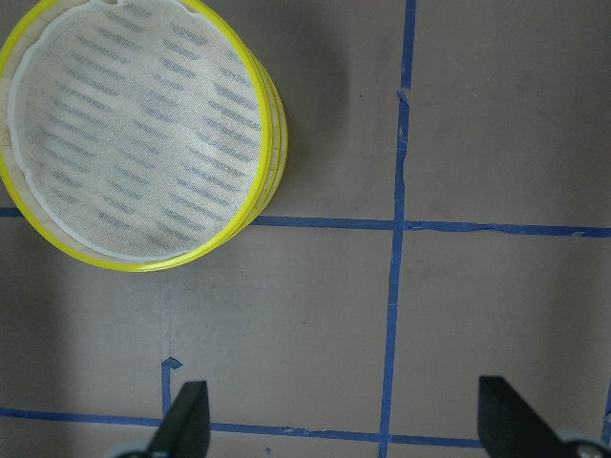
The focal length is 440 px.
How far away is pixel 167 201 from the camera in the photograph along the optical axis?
36.4 centimetres

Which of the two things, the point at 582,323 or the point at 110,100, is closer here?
the point at 110,100

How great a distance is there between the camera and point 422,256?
1.470ft

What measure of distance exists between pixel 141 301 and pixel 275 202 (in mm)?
181

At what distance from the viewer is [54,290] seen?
481 mm

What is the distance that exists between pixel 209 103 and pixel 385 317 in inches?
10.67

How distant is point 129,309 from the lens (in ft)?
1.57

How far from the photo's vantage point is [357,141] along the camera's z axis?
435 mm

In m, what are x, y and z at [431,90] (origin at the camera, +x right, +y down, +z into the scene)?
(0.119, -0.134, 0.422)

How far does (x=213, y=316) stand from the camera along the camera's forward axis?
1.552 ft

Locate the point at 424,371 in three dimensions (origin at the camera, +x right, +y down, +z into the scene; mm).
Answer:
(124, 149, 466)

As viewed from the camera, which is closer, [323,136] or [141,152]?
[141,152]

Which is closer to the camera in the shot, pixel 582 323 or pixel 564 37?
pixel 564 37

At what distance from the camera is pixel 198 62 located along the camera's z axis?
344mm

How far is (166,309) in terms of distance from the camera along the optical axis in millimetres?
475

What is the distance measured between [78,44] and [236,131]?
13.6cm

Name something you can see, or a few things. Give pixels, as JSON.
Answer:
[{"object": "top mesh", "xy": [133, 133]}]

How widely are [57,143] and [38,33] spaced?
81 millimetres
